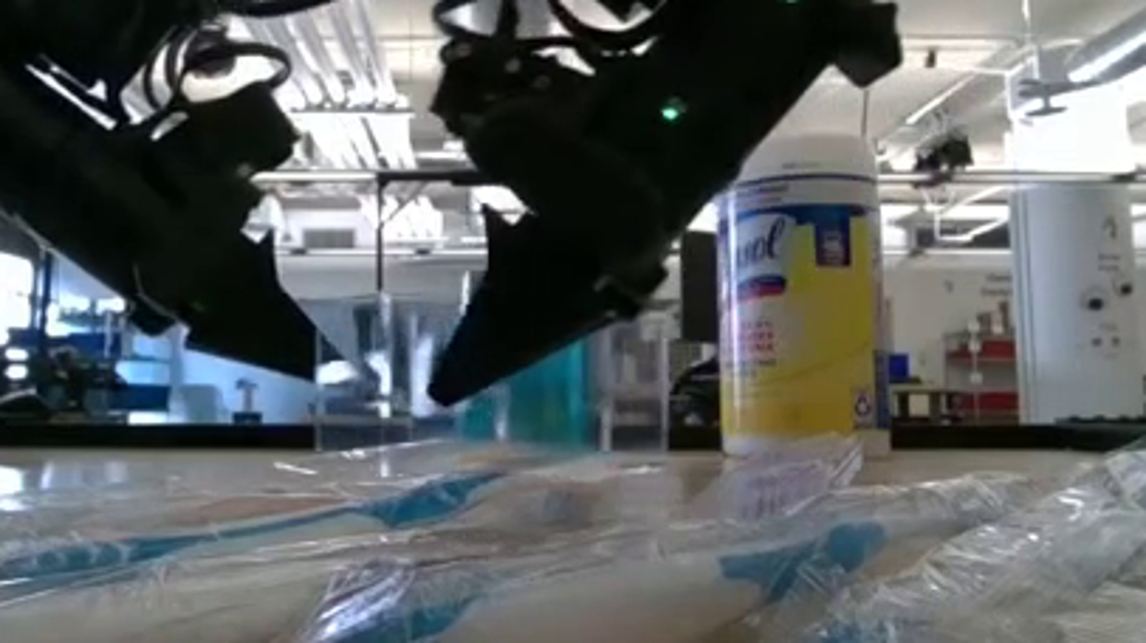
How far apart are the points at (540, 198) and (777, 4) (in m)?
0.129
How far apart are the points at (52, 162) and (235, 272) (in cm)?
8.5
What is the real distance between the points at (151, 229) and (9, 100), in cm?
10.6
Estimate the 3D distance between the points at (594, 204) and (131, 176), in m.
0.218
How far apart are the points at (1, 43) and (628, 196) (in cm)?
28.4
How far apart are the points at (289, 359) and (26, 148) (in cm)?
13.6
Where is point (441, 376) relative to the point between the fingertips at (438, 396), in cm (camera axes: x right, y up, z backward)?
0.1, 0.8, 0.6
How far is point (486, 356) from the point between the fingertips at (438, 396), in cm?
2.8
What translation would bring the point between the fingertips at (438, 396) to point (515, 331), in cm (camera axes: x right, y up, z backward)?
2.9, 2.6, 1.7
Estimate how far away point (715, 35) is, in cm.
32.6
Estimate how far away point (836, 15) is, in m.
0.328
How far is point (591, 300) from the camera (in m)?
0.315
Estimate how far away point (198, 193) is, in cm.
32.6
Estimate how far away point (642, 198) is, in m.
0.261
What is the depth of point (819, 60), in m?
0.334
